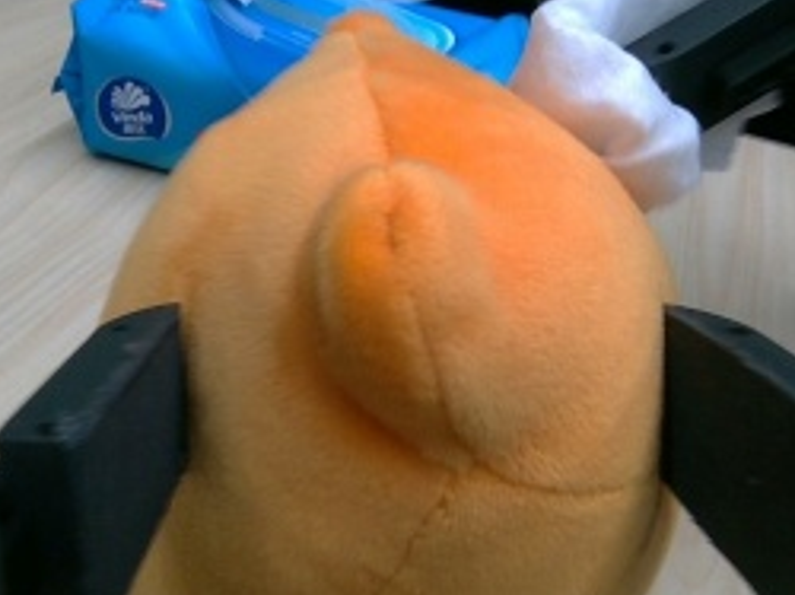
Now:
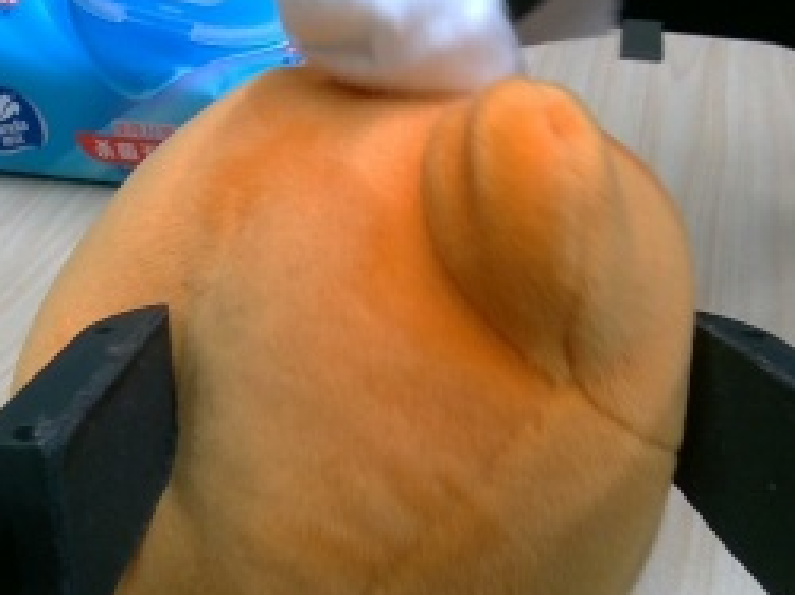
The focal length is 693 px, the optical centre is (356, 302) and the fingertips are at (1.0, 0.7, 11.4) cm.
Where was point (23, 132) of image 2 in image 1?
[147, 123]
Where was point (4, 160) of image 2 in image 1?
[118, 146]
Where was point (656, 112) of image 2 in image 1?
[703, 203]
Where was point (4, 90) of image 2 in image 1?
[139, 83]
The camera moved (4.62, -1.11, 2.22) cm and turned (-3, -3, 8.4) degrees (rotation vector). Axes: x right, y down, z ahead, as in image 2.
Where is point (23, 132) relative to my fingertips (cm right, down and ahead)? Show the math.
In image 1: (147, 123)
Lens distortion: small
Corrected for the turn = (147, 123) rotated by (3, 3, -8.4) degrees = (157, 117)
Disparity in x = 157 - 23 = 134 px
Pixels from centre = 157 - 356 = -199 px
Depth = (focal length * move right - pixels from centre * move ahead) / disparity = (693 * 4.62 - (-199) * 2.22) / 134 = (3201.66 - (-441.78)) / 134 = 3643.44 / 134 = 27.2 cm
Right of the camera = (x - centre x) * depth / focal length = (23 - 356) * 27.2 / 693 = -13.1 cm
Down from the camera = (y - centre y) * depth / focal length = (132 - 302) * 27.2 / 693 = -6.7 cm
From the fingertips = (right, down, depth) - fingertips = (-13.1, -6.7, 27.2) - (1.0, 0.7, 11.4) = (-14.1, -7.4, 15.8) cm
Is that point where the fingertips would close? no
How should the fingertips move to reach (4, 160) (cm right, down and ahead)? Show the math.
In image 1: (118, 146)
Lens distortion: small
Corrected for the turn = (118, 146) rotated by (3, 3, -8.4) degrees = (133, 144)
Disparity in x = 133 - 4 = 129 px
Pixels from centre = 133 - 356 = -223 px
Depth = (focal length * move right - pixels from centre * move ahead) / disparity = (693 * 4.62 - (-223) * 2.22) / 129 = (3201.66 - (-495.06)) / 129 = 3696.72 / 129 = 28.7 cm
Right of the camera = (x - centre x) * depth / focal length = (4 - 356) * 28.7 / 693 = -14.6 cm
Down from the camera = (y - centre y) * depth / focal length = (160 - 302) * 28.7 / 693 = -5.9 cm
From the fingertips = (right, down, depth) - fingertips = (-14.6, -5.9, 28.7) - (1.0, 0.7, 11.4) = (-15.6, -6.6, 17.3) cm
Is that point where the fingertips would close? no
